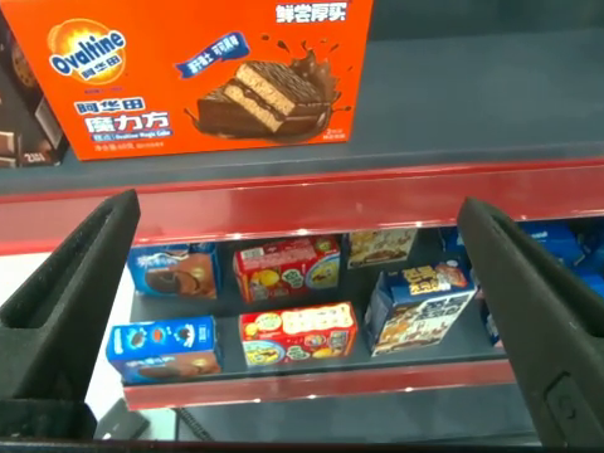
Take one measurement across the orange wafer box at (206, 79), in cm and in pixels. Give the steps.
Real size: about 15.3 cm
Opposite edges: (38, 79), (359, 79)
Size in pixels = 359 - 38 = 321 px
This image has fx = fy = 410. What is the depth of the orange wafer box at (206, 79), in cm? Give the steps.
Depth = focal length * real size / size in pixels = 410 * 15.3 / 321 = 19.5 cm
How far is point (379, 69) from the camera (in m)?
0.27
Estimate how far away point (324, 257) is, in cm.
53.8
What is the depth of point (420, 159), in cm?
22.8
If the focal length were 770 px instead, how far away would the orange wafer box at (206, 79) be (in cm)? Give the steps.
Depth = focal length * real size / size in pixels = 770 * 15.3 / 321 = 36.7 cm
